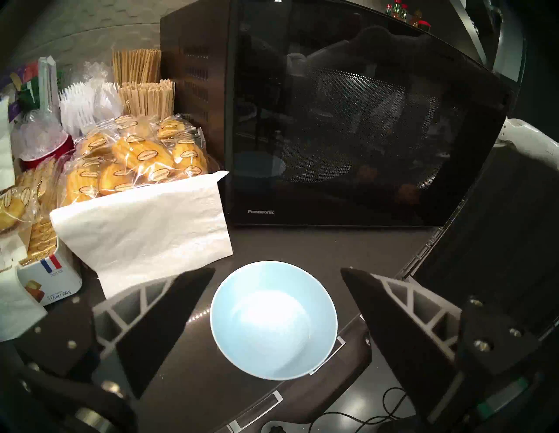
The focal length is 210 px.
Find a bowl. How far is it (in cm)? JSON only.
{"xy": [273, 320], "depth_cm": 22.9}
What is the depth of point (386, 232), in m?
0.39
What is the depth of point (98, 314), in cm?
6.0
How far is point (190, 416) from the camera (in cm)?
15.0
